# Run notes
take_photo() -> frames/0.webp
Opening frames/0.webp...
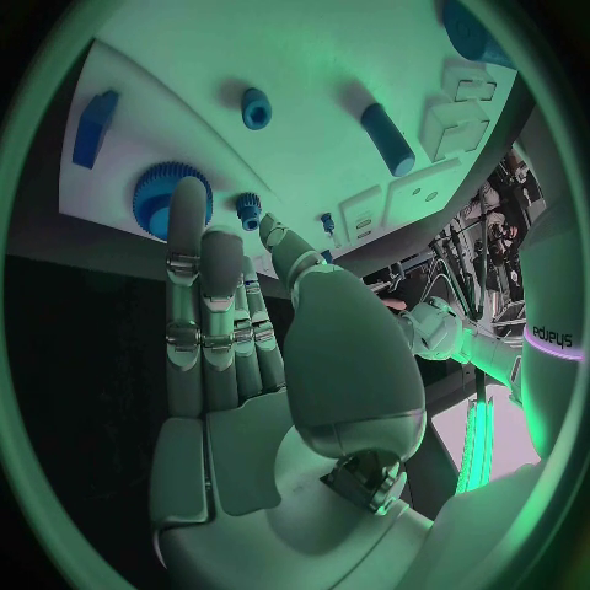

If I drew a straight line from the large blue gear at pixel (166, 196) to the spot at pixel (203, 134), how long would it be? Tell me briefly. roughly 0.039 m
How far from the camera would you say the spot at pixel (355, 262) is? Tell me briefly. Maybe 0.422 m.
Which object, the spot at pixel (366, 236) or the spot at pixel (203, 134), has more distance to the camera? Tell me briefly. The spot at pixel (366, 236) lies farther out.
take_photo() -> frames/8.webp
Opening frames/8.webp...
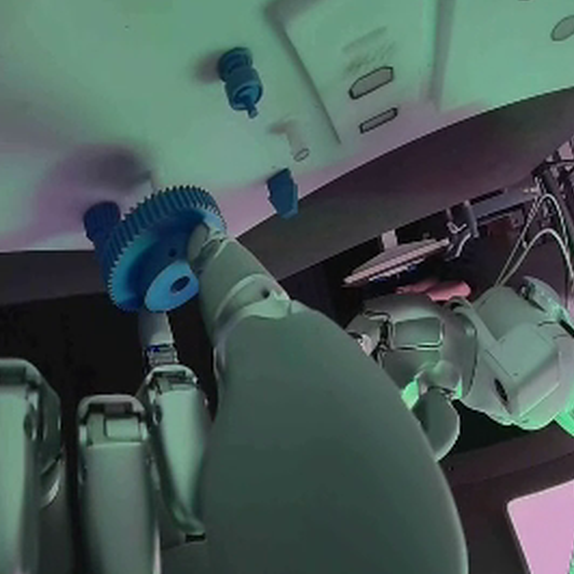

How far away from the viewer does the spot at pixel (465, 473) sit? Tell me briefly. Somewhere near 2.301 m.
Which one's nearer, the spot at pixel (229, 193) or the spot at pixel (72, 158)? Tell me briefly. Looks like the spot at pixel (72, 158).
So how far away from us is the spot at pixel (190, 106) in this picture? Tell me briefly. Looks like 0.117 m.
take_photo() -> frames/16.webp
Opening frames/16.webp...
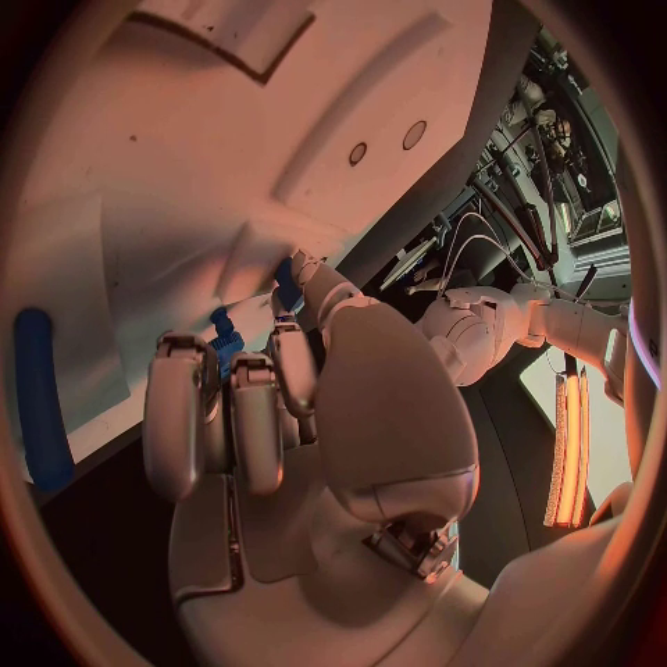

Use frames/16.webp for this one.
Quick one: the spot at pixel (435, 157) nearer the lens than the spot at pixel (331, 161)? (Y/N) N.
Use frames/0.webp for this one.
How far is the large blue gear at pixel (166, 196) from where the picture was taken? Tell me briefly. The camera is 0.082 m from the large blue gear at pixel (166, 196).
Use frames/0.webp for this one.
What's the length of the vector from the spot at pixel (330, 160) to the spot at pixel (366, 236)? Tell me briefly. Roughly 0.188 m.
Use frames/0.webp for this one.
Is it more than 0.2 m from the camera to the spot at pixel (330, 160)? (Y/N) N.
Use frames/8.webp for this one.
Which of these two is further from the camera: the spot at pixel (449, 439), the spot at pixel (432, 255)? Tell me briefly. The spot at pixel (432, 255) is deeper.
